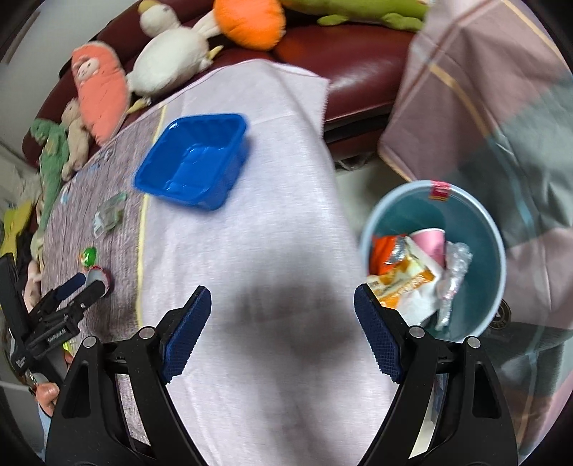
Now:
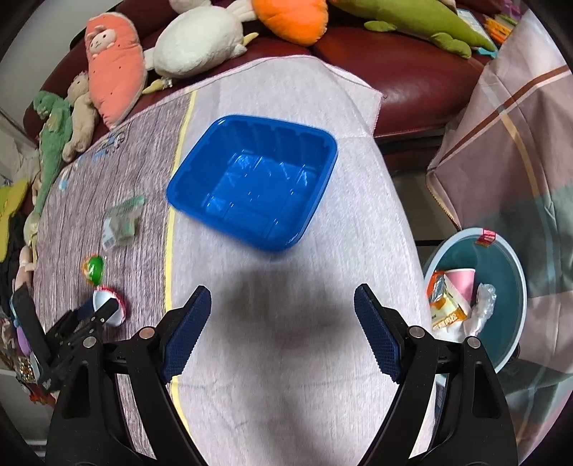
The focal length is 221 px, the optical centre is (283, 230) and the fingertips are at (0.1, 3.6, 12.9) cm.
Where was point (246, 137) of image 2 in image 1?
[193, 133]
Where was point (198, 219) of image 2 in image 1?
[158, 197]
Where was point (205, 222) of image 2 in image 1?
[163, 198]
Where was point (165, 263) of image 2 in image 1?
[139, 240]
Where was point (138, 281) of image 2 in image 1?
[120, 258]
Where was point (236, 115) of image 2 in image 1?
[184, 117]
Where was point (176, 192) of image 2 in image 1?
[140, 179]
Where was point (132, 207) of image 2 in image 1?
[117, 202]
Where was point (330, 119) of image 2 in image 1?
[261, 107]
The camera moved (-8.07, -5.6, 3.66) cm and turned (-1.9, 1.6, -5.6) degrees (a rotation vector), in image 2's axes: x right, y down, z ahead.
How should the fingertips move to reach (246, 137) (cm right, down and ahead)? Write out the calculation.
Same point in image 1: (193, 133)
Lens distortion: too large to triangulate
Estimated depth ≈ 23.2 cm
Right of the camera ≈ -4.2 cm
Down from the camera ≈ -10.5 cm
Offset = (right, down, depth) − fingertips = (-4.2, -10.5, 23.2) − (0.1, 3.6, 12.9) = (-4.3, -14.1, 10.3) cm
If I closed now, would that point be between the fingertips? no
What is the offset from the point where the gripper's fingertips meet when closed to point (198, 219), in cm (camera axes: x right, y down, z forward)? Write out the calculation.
Same point in image 1: (158, 197)
Lens distortion: too large to triangulate
Estimated depth ≈ 17.7 cm
Right of the camera ≈ -7.2 cm
Down from the camera ≈ -0.9 cm
Offset = (right, down, depth) − fingertips = (-7.2, -0.9, 17.7) − (0.1, 3.6, 12.9) = (-7.3, -4.5, 4.8) cm
If I closed now, would that point be between the fingertips? no
